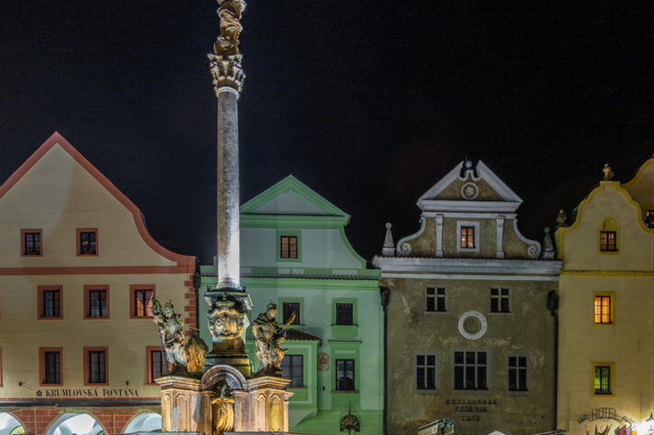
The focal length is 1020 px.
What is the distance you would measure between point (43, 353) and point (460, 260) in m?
18.7

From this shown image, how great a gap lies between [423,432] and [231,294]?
15.5m

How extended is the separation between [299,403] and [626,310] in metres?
15.2

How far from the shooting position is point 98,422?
144 feet

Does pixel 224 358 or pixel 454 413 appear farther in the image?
pixel 454 413

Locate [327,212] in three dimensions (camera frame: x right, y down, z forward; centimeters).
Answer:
(2, -22, 4542)

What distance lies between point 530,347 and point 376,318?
7.10 m

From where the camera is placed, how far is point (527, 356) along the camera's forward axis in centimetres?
4559

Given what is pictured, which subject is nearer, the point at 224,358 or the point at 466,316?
the point at 224,358

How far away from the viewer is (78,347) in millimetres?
44279

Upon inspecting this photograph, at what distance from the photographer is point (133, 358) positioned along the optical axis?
145 feet

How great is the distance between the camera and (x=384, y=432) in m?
44.7

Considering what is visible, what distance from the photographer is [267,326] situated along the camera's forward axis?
32.0 meters

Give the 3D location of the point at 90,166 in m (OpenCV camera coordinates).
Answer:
(-10.45, -2.28, 45.27)

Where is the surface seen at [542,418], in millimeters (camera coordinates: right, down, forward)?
(9611, 8973, 45113)

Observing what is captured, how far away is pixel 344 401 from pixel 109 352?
10.4m

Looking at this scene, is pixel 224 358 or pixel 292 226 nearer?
pixel 224 358

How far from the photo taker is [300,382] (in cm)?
4438

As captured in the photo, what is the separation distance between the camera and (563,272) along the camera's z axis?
45719mm

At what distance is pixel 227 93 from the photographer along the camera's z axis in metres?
34.1

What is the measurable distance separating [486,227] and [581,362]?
7.37 metres
